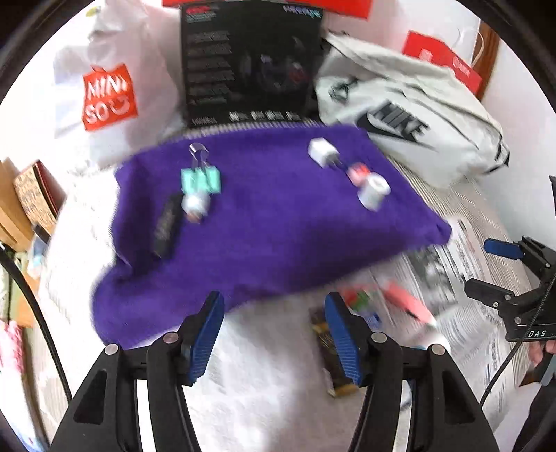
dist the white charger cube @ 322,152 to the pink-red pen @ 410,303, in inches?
8.2
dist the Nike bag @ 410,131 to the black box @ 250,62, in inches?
10.7
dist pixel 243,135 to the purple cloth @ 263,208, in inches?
4.5
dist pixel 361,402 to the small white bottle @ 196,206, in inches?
9.2
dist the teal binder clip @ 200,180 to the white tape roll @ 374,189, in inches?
7.8
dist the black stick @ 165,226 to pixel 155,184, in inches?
3.0
